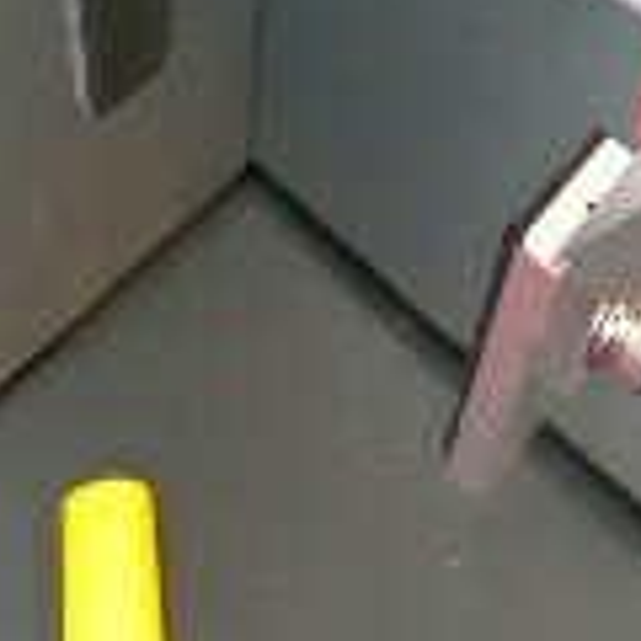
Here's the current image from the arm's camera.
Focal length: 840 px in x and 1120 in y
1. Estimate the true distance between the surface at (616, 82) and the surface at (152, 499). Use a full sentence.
The surface at (616, 82) and the surface at (152, 499) are 220 millimetres apart.
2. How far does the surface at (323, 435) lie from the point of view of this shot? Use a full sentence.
From the lens, the surface at (323, 435) is about 349 millimetres away.
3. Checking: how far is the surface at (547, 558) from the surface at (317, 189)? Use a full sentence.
The surface at (547, 558) and the surface at (317, 189) are 162 millimetres apart.
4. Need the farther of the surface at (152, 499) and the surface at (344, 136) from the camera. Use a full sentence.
Comparing the surface at (152, 499) with the surface at (344, 136), the object at greater depth is the surface at (344, 136).
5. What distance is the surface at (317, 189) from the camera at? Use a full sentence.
The distance from the camera to the surface at (317, 189) is 401 millimetres.
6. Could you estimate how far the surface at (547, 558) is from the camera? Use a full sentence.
The distance from the camera to the surface at (547, 558) is 330 millimetres.
